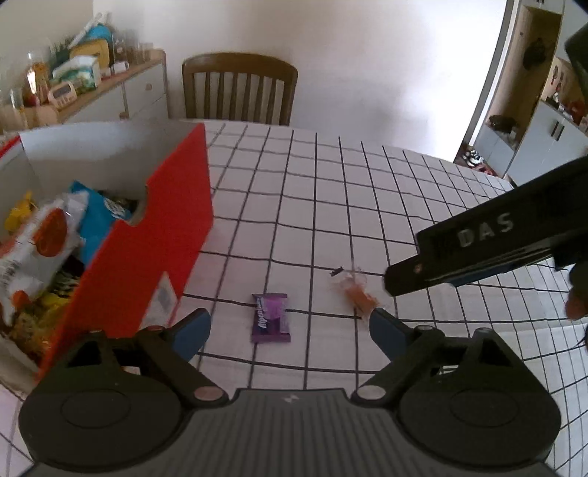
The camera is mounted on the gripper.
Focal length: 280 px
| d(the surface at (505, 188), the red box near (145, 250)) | 22 inches |
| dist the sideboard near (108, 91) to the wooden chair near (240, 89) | 19 inches |
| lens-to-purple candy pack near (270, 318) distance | 8 inches |
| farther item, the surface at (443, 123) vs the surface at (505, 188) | the surface at (443, 123) |
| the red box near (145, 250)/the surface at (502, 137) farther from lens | the surface at (502, 137) |
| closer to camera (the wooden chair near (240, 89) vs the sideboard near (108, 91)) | the sideboard |
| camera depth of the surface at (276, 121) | 36 inches |
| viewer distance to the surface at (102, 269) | 4 inches |
